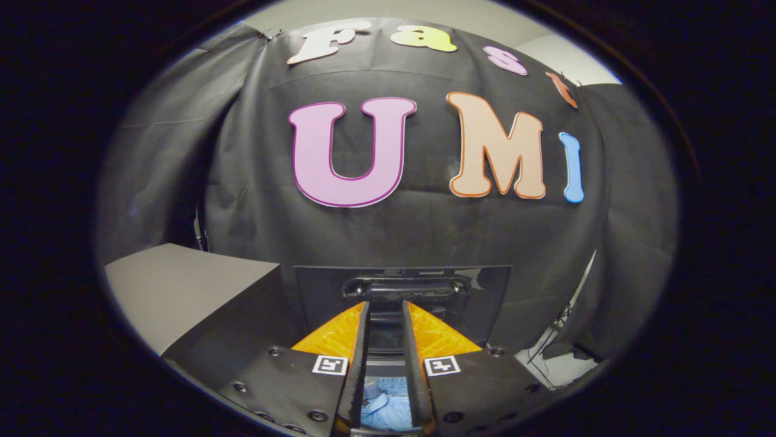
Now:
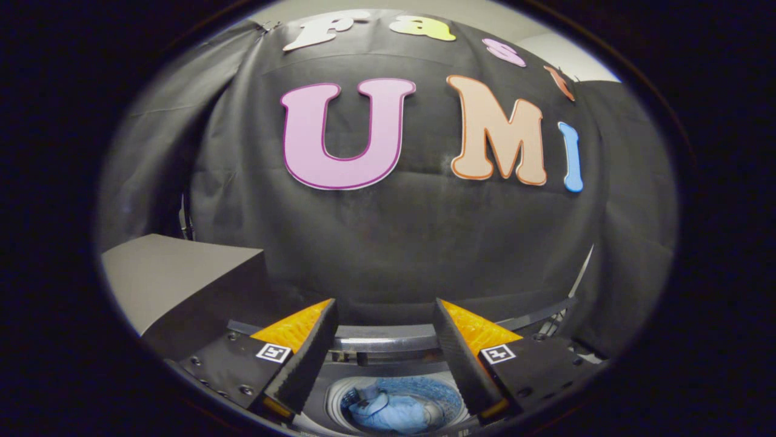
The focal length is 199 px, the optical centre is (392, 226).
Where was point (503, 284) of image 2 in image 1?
[502, 294]
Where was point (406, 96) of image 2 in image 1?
[407, 115]
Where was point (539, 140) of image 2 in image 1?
[538, 153]
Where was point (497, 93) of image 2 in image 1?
[497, 108]
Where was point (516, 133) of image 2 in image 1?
[515, 148]
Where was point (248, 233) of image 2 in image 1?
[262, 246]
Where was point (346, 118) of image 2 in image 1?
[351, 137]
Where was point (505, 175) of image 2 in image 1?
[503, 191]
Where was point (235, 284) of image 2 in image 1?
[256, 296]
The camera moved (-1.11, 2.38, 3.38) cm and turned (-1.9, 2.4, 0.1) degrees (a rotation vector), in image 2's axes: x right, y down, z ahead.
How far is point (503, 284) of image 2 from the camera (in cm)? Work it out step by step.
In image 1: (502, 294)
Lens distortion: too large to triangulate
Estimated depth ≈ 49.7 cm
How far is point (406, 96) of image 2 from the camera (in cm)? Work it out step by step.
In image 1: (407, 115)
Lens distortion: too large to triangulate
Estimated depth ≈ 33.3 cm
